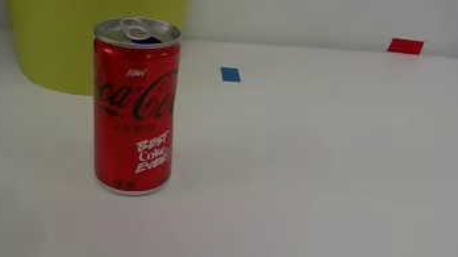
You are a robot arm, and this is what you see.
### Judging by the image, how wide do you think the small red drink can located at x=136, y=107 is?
About 1.9 in

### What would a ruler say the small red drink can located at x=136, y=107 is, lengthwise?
About 4.4 in

